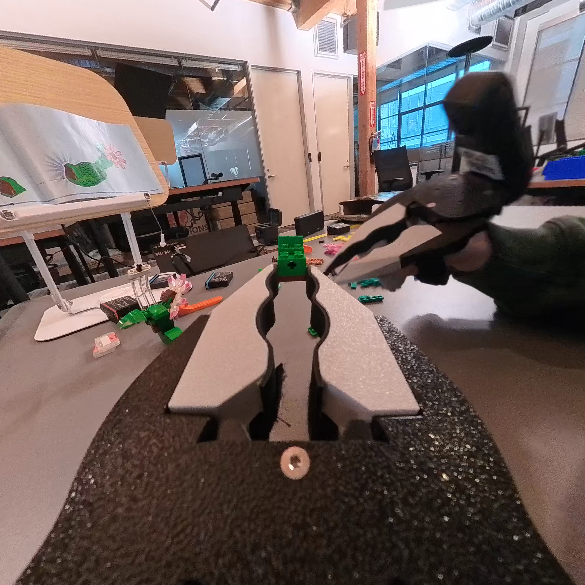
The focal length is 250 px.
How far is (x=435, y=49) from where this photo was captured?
421.3 cm

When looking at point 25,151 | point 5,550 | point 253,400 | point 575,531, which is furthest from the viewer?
point 25,151

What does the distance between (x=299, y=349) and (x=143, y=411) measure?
20.4 cm

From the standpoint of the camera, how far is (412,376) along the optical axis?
72mm

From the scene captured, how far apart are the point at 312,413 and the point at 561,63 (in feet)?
26.680

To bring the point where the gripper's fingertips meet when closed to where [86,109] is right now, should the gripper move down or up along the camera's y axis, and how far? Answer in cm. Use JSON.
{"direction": "up", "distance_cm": 28.7}

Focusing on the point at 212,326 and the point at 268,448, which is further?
the point at 212,326

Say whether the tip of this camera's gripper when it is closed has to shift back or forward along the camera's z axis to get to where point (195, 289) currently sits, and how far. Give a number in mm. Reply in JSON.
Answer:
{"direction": "forward", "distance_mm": 301}

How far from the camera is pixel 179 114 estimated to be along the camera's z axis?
3335mm

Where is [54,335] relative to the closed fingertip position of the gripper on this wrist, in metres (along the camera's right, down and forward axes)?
(-0.341, 0.076, 0.199)

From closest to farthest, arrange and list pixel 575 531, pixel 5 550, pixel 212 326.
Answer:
pixel 212 326, pixel 575 531, pixel 5 550

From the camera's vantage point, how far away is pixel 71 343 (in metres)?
0.331

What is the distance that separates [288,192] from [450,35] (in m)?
3.495

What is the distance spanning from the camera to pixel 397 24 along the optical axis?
12.714ft

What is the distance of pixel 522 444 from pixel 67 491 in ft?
0.942

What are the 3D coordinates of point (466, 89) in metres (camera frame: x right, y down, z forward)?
(0.120, -0.140, 0.169)

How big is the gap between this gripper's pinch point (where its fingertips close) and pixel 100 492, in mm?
123

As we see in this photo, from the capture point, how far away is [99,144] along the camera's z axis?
15.87 inches

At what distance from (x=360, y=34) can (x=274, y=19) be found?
1.418 metres

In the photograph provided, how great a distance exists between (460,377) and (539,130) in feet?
14.770

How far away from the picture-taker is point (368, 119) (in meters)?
3.424

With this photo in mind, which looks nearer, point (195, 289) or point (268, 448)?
point (268, 448)

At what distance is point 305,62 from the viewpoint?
13.210 ft

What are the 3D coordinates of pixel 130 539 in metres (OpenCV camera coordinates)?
(-0.027, 0.040, 0.040)

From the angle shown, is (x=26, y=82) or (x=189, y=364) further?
(x=26, y=82)

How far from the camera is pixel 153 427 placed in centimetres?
5.9

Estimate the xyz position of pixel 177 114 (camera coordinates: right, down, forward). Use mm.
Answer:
(-1561, -2411, 3322)
